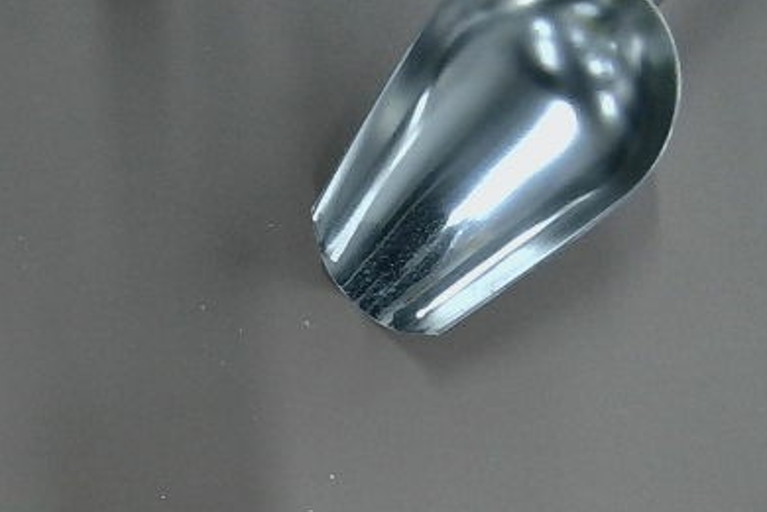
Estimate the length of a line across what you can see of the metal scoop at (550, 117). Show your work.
Physical size ≈ 9.7 cm
Edge pixels: (421, 31), (642, 179)
Size in the image = √((642 − 421)² + (179 − 31)²) = 266 px
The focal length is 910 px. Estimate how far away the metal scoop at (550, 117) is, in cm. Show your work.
Distance from the camera = focal length × physical size / size in the image = 910 × 9.7 / 266 = 33.2 cm
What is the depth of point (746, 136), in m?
0.353
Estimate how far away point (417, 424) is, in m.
0.364
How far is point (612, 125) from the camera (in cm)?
33.5
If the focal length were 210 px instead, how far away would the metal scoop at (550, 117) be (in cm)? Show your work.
Distance from the camera = focal length × physical size / size in the image = 210 × 9.7 / 266 = 7.7 cm
